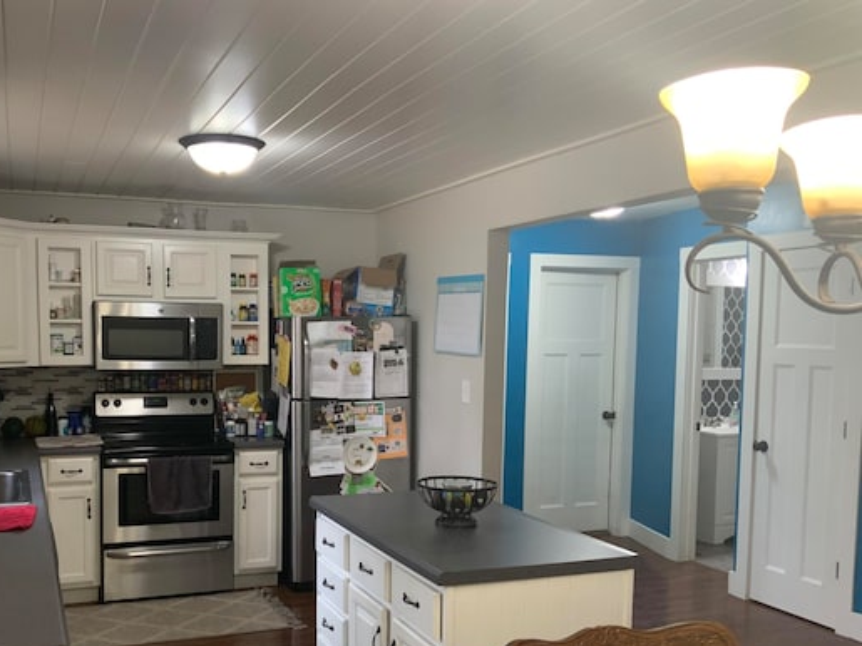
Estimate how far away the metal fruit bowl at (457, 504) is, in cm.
295.0
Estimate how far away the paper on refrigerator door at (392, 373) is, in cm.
525.8
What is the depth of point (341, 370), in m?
5.133
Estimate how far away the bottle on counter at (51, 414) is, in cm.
533.6
